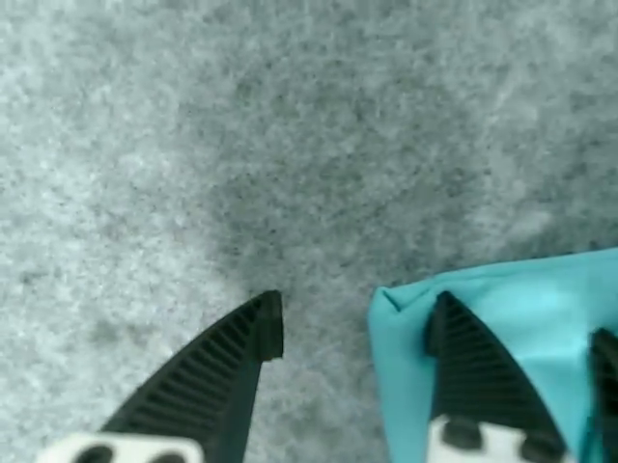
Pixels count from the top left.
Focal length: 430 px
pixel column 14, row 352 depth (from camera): 13 cm.
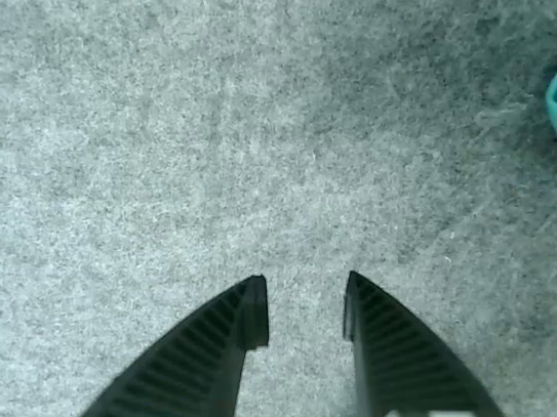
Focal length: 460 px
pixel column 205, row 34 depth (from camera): 17 cm.
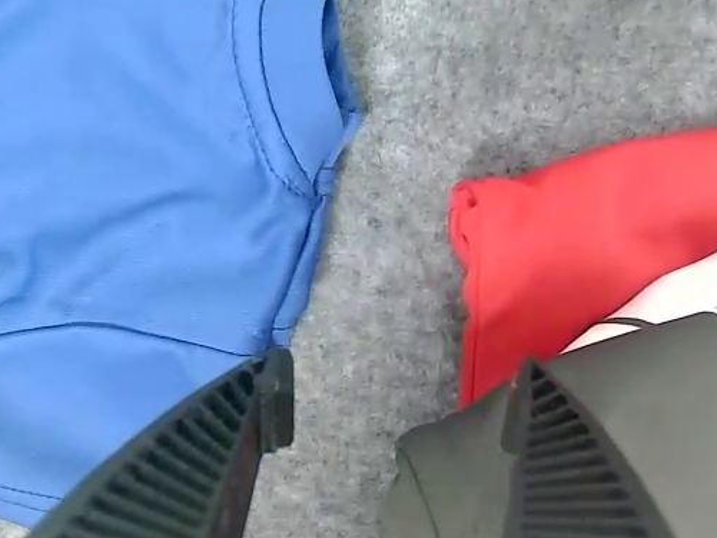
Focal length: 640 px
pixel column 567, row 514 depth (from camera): 9 cm.
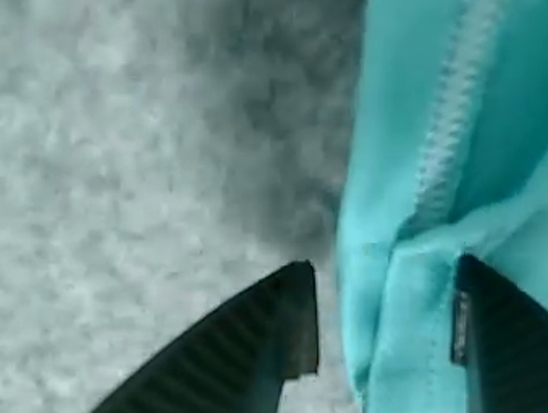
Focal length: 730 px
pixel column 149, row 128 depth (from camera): 11 cm.
